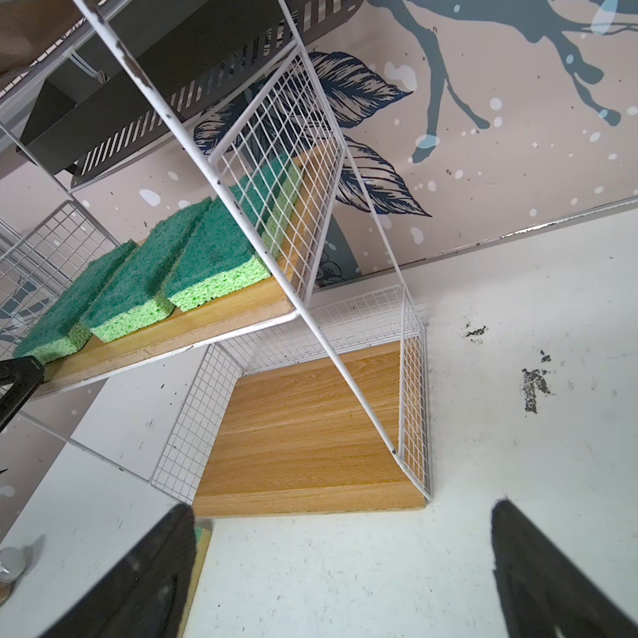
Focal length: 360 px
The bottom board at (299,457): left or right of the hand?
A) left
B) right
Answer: A)
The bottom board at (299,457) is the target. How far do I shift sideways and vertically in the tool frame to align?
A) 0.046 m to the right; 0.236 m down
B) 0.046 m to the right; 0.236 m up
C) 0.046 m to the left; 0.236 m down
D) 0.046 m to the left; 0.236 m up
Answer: C)
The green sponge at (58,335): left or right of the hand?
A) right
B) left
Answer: B)
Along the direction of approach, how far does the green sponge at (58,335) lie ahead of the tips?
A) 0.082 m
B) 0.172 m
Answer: B)
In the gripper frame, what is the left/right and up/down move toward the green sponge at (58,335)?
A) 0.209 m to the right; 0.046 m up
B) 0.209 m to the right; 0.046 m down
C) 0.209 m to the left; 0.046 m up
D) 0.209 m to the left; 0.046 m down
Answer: D)
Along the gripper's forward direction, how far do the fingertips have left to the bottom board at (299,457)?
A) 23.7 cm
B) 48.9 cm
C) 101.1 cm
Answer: A)
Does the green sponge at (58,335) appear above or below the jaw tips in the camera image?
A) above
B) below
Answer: A)
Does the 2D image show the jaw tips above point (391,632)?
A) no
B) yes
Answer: B)
